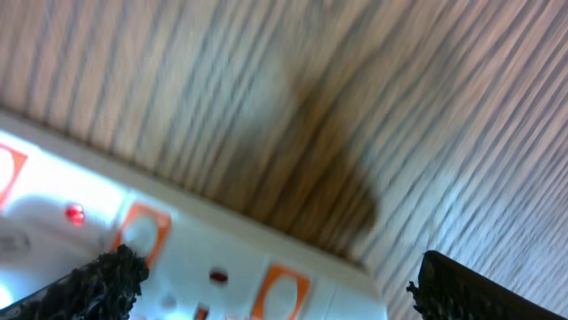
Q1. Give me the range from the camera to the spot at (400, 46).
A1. Depth: 10.3 centimetres.

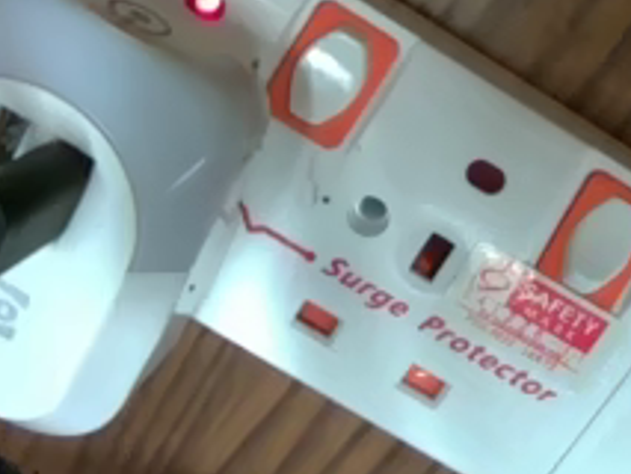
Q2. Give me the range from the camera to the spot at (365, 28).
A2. Depth: 16.0 centimetres.

